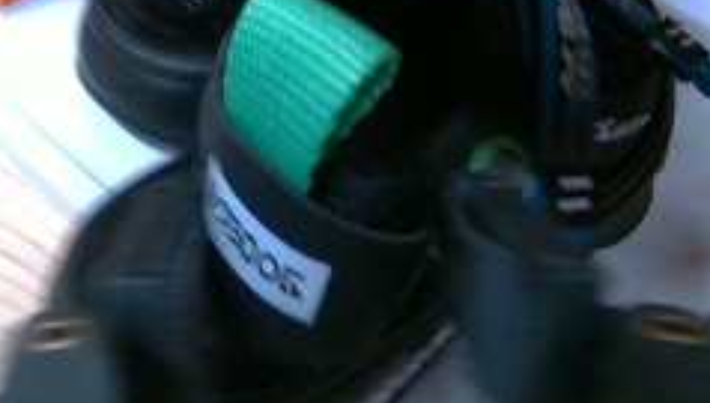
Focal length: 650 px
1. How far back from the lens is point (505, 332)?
Roughly 8 cm
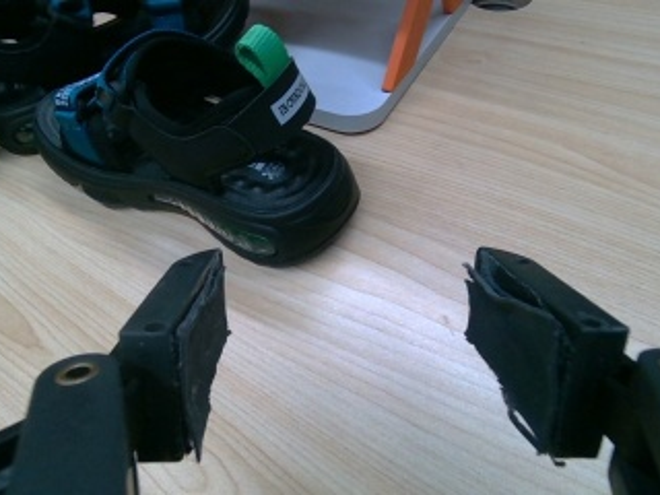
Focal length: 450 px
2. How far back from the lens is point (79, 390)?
Roughly 6 cm
